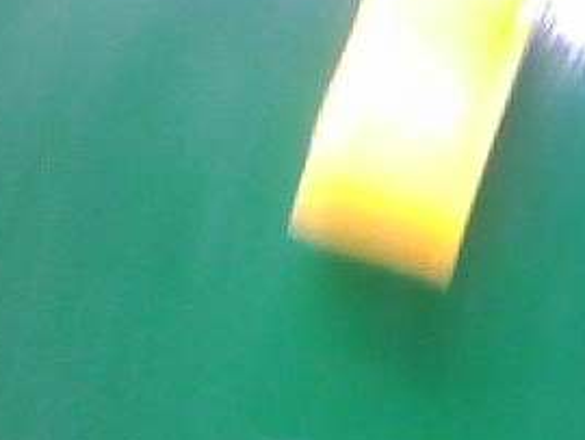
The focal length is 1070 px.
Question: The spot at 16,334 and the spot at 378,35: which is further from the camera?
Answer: the spot at 16,334

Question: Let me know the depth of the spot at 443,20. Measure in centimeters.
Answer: 19.0 cm

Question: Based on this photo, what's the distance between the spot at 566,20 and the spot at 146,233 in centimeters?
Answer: 10.3 cm

